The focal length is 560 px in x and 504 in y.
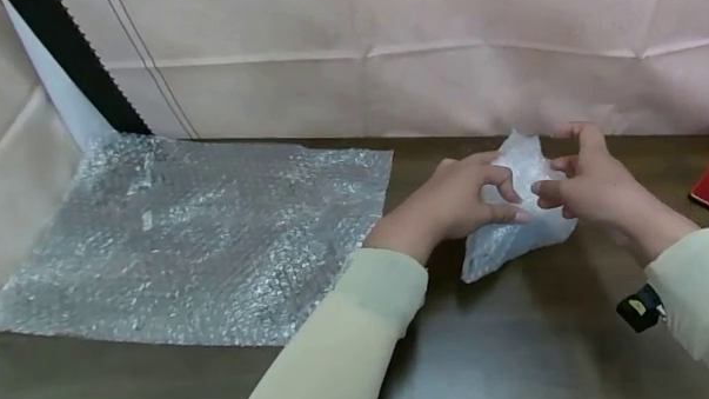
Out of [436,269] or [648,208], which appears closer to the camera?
[648,208]

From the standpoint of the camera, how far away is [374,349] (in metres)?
0.455

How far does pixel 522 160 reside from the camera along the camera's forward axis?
0.611m

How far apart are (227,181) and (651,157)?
597 mm

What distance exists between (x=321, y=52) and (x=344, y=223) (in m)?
0.231

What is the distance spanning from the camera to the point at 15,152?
0.680 m

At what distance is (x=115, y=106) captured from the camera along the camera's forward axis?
75.8 cm

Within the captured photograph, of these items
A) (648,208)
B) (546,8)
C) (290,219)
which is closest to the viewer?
(648,208)

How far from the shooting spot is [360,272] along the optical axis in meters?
0.486

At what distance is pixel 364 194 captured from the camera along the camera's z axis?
0.724m

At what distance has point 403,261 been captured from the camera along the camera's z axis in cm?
48.6

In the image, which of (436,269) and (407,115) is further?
(407,115)

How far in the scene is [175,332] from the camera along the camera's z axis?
632 millimetres

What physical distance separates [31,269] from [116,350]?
159 mm

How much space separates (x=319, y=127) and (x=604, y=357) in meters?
0.473

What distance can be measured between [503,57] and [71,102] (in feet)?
1.785

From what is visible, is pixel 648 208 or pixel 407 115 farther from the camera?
pixel 407 115

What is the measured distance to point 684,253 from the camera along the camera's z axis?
393mm

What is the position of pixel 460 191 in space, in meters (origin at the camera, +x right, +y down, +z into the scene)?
(0.101, -0.008, 0.523)

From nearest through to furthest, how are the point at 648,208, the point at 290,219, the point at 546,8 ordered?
1. the point at 648,208
2. the point at 546,8
3. the point at 290,219

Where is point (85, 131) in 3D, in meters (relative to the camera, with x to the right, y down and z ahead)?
(-0.346, -0.101, 0.773)

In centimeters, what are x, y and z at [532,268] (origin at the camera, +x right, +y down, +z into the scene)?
(20.5, 8.8, 63.6)

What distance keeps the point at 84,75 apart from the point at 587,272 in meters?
0.648
